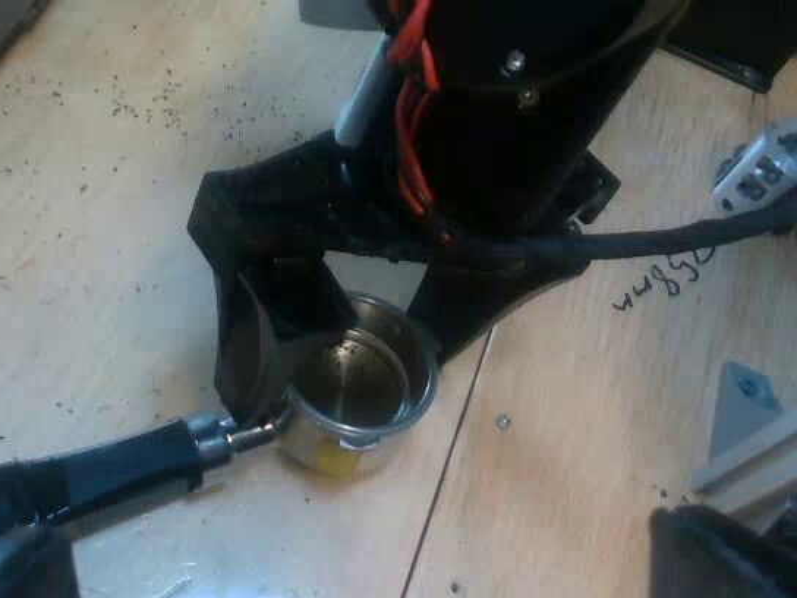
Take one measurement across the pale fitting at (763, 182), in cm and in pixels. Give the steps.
True size ≈ 3.0 cm
Endpoints: (749, 143), (771, 205)
Size in the image = √((771 − 749)² + (205 − 143)²) = 66 px
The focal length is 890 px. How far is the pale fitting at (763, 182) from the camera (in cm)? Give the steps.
Depth = focal length × true size / size in the image = 890 × 3.0 / 66 = 40.5 cm
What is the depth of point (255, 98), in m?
0.40
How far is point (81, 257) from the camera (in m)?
0.35
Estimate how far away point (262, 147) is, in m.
0.39
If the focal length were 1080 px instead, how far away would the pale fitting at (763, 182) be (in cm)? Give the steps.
Depth = focal length × true size / size in the image = 1080 × 3.0 / 66 = 49.1 cm
